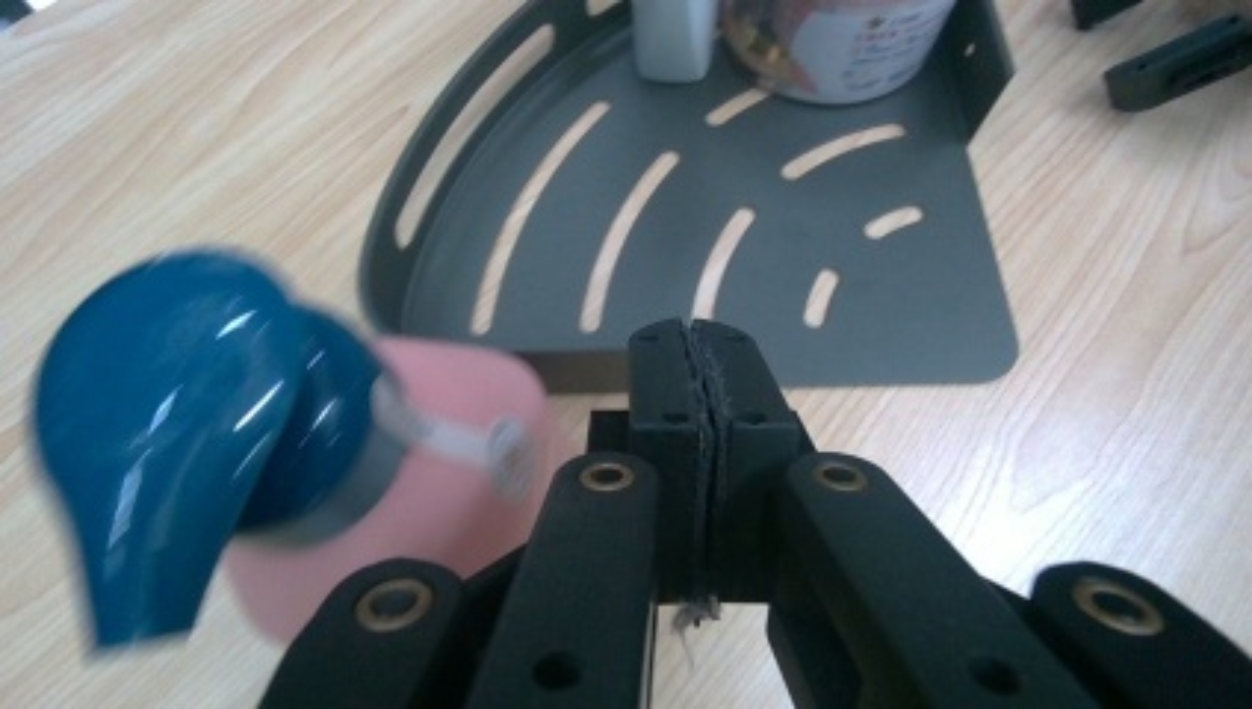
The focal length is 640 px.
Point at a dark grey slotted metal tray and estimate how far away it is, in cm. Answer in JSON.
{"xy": [913, 329], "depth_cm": 22.9}
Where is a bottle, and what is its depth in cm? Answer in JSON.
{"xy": [296, 447], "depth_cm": 9.1}
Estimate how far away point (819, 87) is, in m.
0.258
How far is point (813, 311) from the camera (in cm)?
23.4
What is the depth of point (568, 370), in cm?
20.4
